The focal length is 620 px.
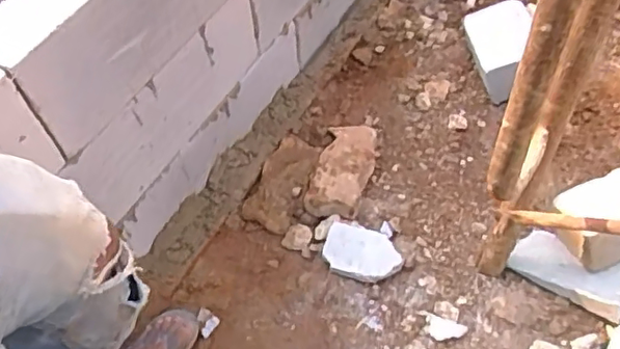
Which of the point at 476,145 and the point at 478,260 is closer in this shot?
the point at 478,260

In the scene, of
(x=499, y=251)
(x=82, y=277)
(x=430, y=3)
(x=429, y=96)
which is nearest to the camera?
(x=82, y=277)

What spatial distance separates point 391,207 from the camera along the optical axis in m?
1.302

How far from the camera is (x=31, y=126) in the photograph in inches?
32.69

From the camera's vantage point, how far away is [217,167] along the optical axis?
1.382 metres

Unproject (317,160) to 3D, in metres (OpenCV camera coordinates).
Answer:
(0.016, -0.031, 1.380)

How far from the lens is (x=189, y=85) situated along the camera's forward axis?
1145 mm

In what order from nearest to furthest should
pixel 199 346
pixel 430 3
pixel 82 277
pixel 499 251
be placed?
pixel 82 277, pixel 499 251, pixel 199 346, pixel 430 3

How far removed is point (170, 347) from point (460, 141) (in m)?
0.752

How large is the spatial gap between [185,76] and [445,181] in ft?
1.916

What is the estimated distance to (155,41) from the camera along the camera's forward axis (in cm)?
100.9

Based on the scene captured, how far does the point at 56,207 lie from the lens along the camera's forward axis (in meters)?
0.623

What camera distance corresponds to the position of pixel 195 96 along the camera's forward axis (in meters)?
1.178

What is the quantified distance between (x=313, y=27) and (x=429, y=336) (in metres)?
0.805

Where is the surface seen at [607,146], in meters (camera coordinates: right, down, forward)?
(0.564, -0.052, 1.175)

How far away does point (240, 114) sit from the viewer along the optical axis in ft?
4.488

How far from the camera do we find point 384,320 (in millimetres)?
1139

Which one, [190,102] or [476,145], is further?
[476,145]

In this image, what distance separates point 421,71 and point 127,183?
802 mm

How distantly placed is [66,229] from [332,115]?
3.223 ft

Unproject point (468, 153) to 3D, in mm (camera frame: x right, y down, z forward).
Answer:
(348, -47, 1352)

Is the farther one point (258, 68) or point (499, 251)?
point (258, 68)

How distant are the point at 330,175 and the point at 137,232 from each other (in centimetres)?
40.8
